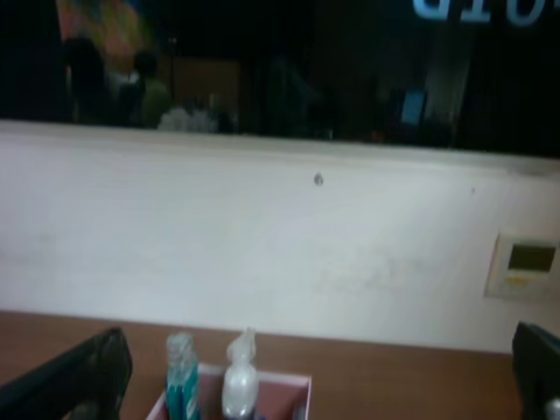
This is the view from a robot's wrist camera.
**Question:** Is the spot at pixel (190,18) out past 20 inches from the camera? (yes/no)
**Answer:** yes

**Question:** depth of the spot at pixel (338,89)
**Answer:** 66.1 centimeters

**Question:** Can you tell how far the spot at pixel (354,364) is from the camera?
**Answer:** 70.6 centimeters

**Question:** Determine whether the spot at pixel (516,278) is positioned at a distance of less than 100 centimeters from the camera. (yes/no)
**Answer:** yes

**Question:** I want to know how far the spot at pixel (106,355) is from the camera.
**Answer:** 8.9 centimeters

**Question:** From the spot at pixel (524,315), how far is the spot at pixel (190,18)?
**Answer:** 83.5 centimeters

